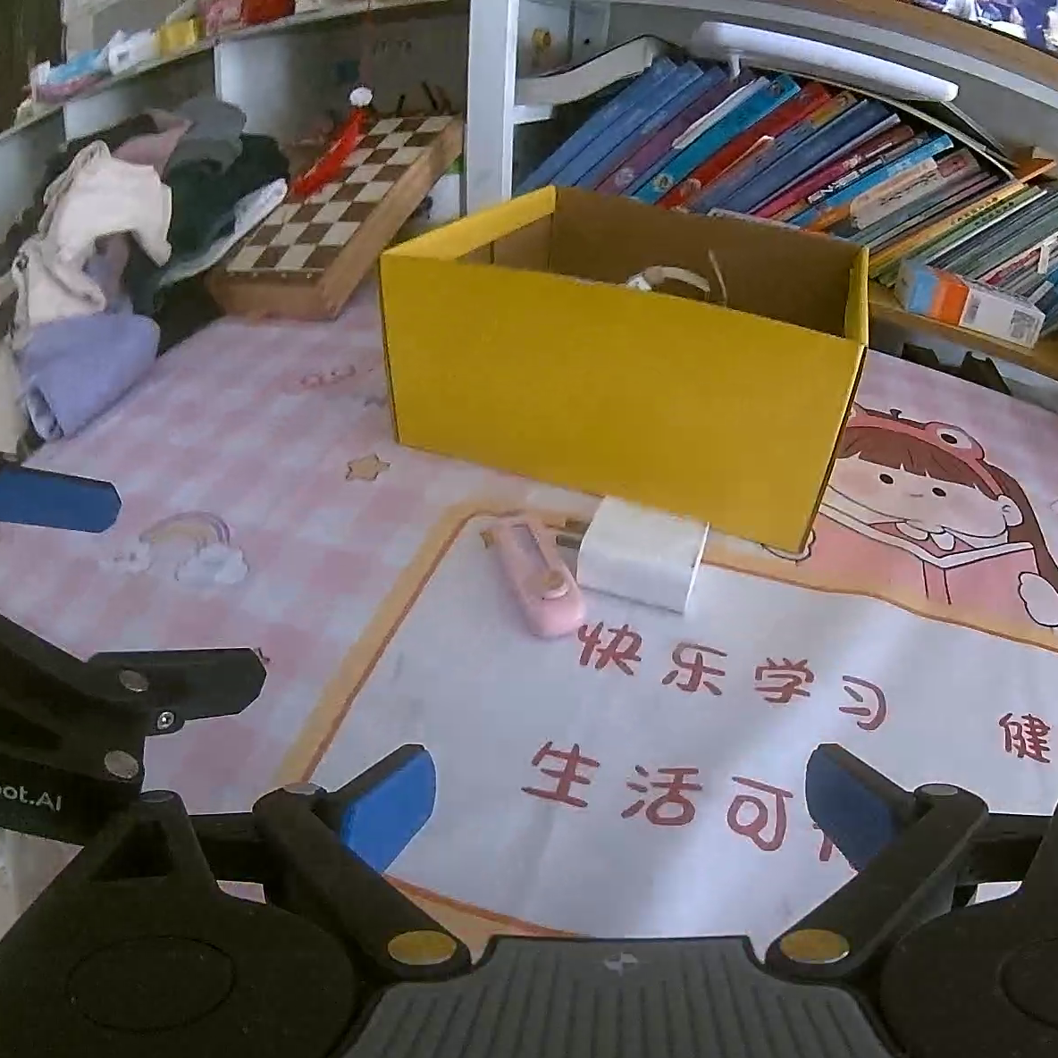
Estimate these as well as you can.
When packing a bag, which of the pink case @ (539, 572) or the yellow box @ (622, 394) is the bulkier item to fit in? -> the yellow box
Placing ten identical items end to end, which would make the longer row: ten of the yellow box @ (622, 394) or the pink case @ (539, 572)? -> the yellow box
